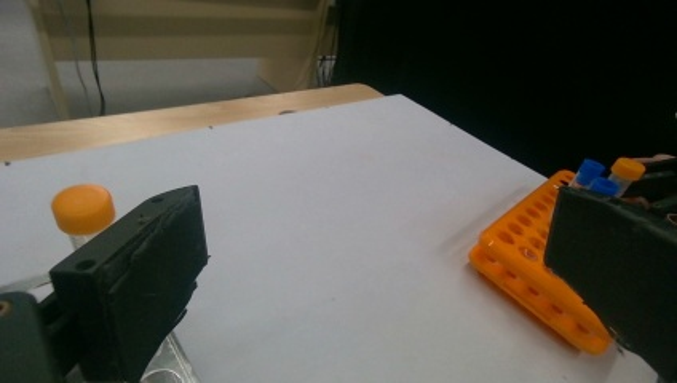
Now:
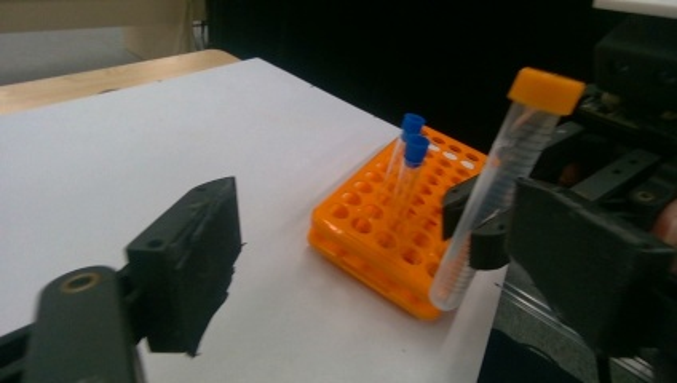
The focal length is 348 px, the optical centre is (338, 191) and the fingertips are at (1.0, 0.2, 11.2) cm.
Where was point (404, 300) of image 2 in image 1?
[565, 329]
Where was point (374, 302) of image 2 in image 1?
[530, 326]
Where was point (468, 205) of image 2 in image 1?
out of view
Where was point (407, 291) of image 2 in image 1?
[572, 319]
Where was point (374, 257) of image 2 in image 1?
[541, 281]
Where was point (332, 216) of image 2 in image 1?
[500, 239]
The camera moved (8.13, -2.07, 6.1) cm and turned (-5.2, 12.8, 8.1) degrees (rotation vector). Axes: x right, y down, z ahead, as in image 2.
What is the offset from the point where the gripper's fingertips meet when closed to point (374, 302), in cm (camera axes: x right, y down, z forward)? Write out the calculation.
Same point in image 1: (530, 326)
Lens distortion: small
Corrected for the turn = (530, 326) rotated by (5.2, -12.8, -8.1) degrees = (448, 261)
Shift in x = 448 - 374 = 74 px
Pixels from centre = 448 - 338 = 110 px
Depth = (focal length * move right - pixels from centre * move ahead) / shift = (348 * 8.13 - 110 * 6.1) / 74 = (2829.24 - 671) / 74 = 2158.24 / 74 = 29.2 cm
Right of the camera = (x - centre x) * depth / focal length = (374 - 338) * 29.2 / 348 = 3.0 cm
Down from the camera = (y - centre y) * depth / focal length = (302 - 191) * 29.2 / 348 = 9.3 cm
From the fingertips = (right, down, depth) - fingertips = (3.0, 9.3, 29.2) - (1.0, 0.2, 11.2) = (2.0, 9.1, 18.0) cm
Would closing now pinch that exact spot? no
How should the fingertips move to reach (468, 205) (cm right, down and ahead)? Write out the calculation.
Same point in image 1: out of view, so can't triangulate
Estimated depth ≈ 14.5 cm
Right of the camera = (x - centre x) * depth / focal length = (468 - 338) * 14.5 / 348 = 5.4 cm
Down from the camera = (y - centre y) * depth / focal length = (205 - 191) * 14.5 / 348 = 0.6 cm
From the fingertips = (right, down, depth) - fingertips = (5.4, 0.6, 14.5) - (1.0, 0.2, 11.2) = (4.4, 0.4, 3.3) cm
Would closing now pinch that exact spot? no
